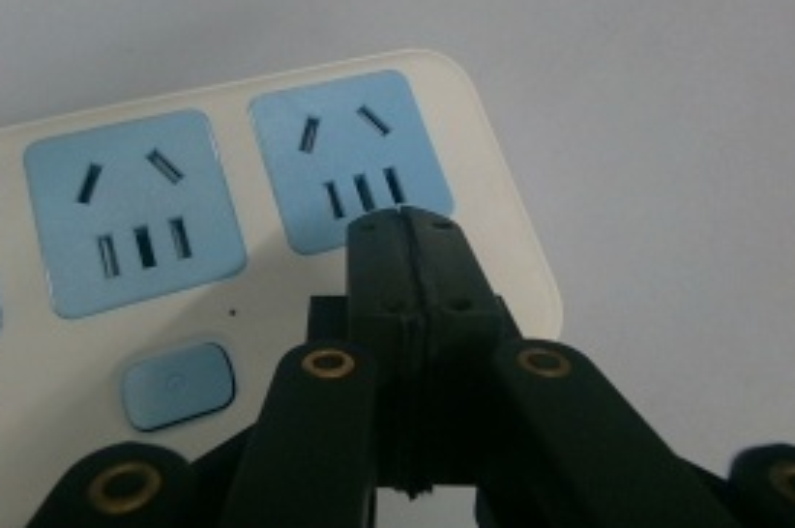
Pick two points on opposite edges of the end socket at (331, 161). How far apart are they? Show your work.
Actual size ≈ 3.2 cm
Edge pixels: (274, 179), (424, 133)
Size in the image = √((424 - 274)² + (179 - 133)²) = 157 px
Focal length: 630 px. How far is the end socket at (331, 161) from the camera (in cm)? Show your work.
Distance from the camera = focal length · actual size / size in the image = 630 · 3.2 / 157 = 12.8 cm
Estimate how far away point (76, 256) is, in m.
0.110
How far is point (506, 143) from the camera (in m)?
0.168
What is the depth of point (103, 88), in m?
0.154
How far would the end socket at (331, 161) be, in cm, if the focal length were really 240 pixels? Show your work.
Distance from the camera = focal length · actual size / size in the image = 240 · 3.2 / 157 = 4.9 cm
